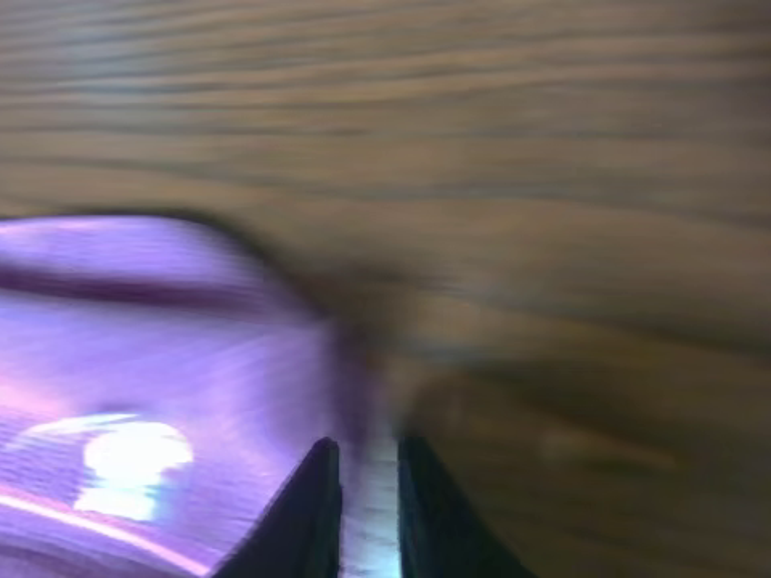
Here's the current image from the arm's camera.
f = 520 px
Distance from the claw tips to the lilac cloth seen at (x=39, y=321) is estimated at 117 mm.
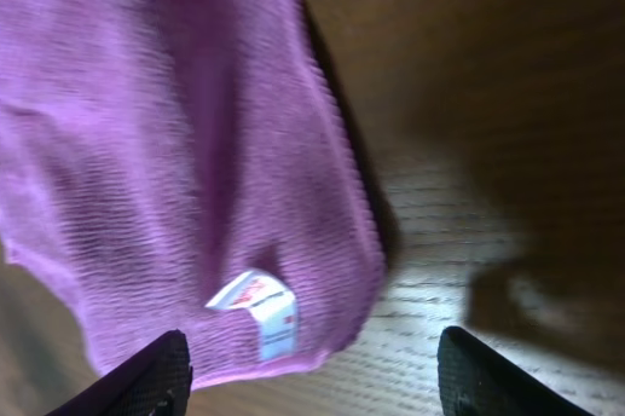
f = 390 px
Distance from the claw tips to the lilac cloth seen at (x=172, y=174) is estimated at 62 mm.
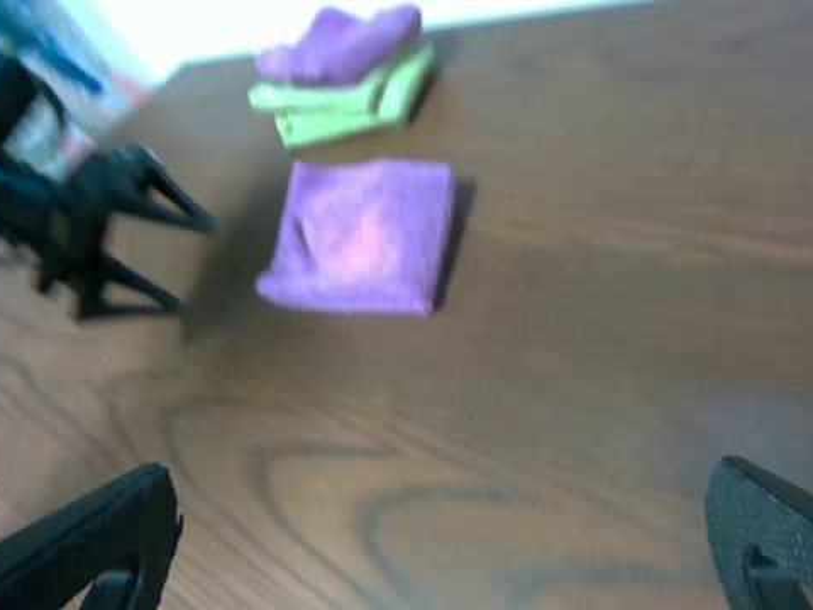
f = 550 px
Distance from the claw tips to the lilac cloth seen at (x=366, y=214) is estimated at 357 mm.
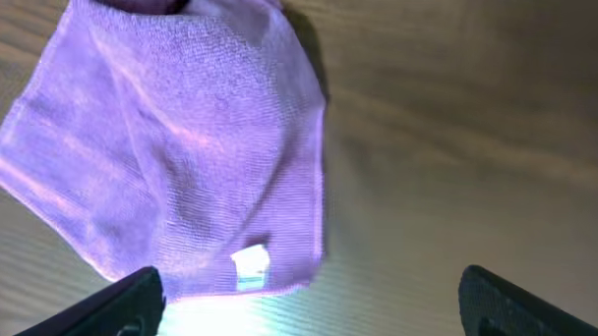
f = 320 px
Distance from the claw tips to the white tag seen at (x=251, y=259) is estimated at 133 mm.
